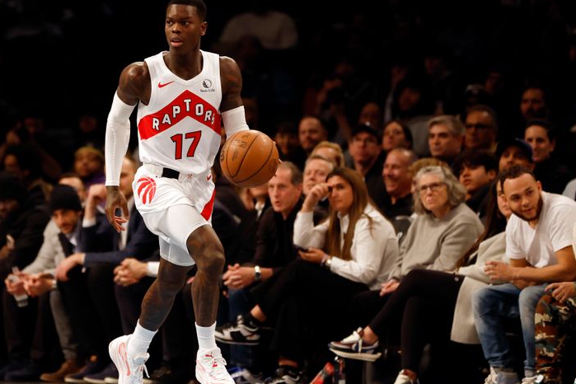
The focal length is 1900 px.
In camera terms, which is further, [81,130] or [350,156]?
[81,130]

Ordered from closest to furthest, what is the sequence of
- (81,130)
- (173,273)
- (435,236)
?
(173,273), (435,236), (81,130)

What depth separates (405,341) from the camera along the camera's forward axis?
12.1 metres

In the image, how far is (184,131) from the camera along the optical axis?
10.0 meters

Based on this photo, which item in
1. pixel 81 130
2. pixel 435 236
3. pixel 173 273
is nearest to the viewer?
pixel 173 273

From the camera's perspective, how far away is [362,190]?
13576 mm

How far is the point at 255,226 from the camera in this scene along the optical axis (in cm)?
1440

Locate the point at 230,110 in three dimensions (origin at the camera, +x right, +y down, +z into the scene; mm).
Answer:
(-313, -445, 10314)

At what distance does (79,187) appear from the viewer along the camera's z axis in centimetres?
1694

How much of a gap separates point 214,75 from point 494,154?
4.41 meters

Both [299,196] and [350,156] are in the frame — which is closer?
[299,196]

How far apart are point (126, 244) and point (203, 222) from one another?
18.3ft

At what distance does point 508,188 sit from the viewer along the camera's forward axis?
11680mm

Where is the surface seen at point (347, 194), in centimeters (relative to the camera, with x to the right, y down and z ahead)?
(42, 1, 1354)

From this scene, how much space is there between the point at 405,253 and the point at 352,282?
0.44 meters

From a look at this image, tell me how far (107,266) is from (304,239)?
6.68 ft

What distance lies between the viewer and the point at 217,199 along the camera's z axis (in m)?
14.9

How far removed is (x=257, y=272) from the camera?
13502 mm

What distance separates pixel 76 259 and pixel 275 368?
2204mm

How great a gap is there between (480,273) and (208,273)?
300 centimetres

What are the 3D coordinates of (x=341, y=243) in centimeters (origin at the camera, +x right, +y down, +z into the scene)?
(38, 37, 1364)

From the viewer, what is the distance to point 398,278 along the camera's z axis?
515 inches

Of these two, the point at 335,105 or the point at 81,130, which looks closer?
the point at 335,105
